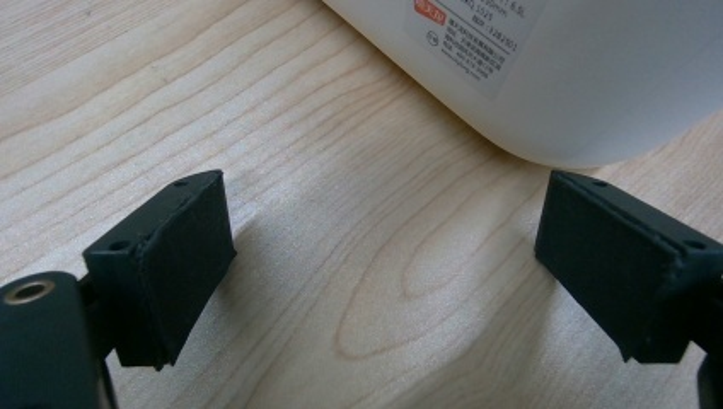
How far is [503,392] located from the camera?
99mm

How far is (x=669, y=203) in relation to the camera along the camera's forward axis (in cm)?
12.2

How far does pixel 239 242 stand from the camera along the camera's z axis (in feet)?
0.36

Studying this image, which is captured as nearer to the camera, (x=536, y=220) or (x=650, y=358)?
(x=650, y=358)

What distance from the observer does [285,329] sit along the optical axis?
103 mm

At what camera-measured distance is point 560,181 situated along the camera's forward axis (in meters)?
0.09

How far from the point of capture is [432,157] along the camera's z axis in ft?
0.40

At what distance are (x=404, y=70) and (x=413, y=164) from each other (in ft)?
0.10

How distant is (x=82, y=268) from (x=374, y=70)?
0.11m

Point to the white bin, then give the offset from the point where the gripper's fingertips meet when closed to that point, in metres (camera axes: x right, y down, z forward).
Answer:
(546, 94), offset (0.038, -0.021, -0.023)

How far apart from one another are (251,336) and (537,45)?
101 mm

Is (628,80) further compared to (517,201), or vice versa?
(517,201)

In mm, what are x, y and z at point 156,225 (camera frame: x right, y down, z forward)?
(-37, 4, 67)

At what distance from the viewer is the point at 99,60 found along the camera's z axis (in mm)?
131

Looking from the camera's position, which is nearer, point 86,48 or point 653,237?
point 653,237

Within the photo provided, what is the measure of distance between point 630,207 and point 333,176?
0.08m

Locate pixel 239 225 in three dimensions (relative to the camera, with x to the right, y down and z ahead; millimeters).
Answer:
(-37, 6, 113)

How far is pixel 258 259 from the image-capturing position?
0.359 ft
